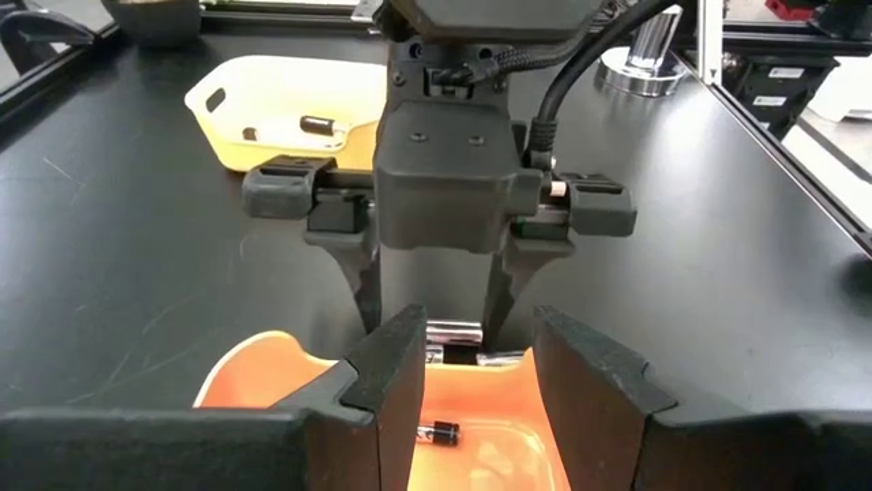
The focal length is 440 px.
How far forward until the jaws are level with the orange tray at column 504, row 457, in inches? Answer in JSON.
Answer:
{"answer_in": 2.7}
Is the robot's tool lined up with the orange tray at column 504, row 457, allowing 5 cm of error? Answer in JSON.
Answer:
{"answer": false}
